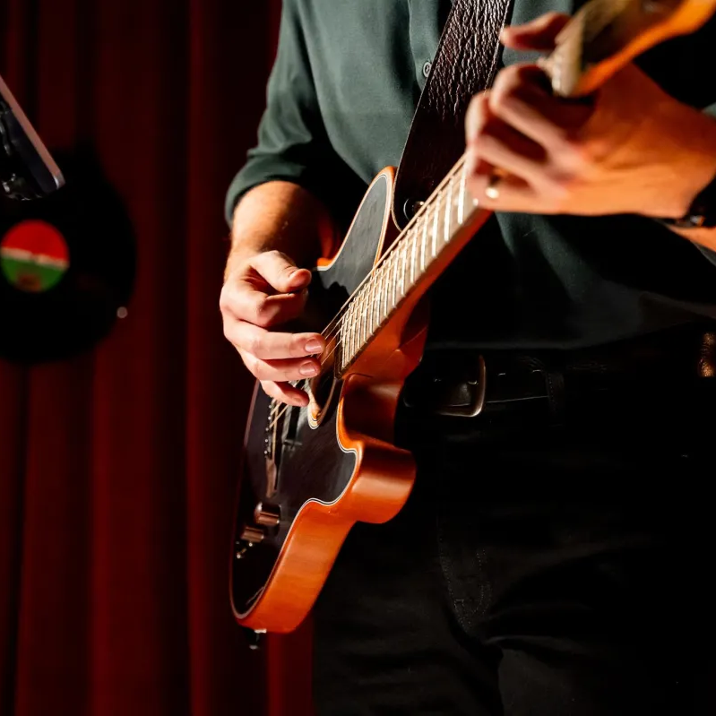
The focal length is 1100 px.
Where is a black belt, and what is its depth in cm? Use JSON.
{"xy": [599, 375], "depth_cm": 84.3}
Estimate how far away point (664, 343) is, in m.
0.838
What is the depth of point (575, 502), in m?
0.846
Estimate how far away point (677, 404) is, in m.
0.832
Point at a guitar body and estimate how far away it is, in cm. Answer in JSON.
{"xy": [324, 450], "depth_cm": 92.9}
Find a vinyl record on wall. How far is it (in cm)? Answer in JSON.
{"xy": [38, 263], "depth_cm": 172.2}
